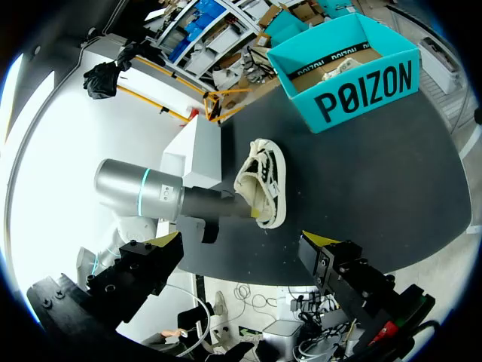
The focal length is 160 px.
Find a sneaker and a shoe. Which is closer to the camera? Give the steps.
Sneaker: at (260, 181), depth ≈ 37.9 cm
Shoe: at (220, 308), depth ≈ 130.9 cm
Comparison: 37.9 < 130.9
Answer: sneaker
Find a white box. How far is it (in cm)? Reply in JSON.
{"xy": [196, 64], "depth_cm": 169.1}
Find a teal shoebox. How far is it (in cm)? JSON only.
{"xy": [321, 99], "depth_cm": 28.7}
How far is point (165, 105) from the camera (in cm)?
202.2
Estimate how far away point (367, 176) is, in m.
0.279
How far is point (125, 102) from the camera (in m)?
1.476
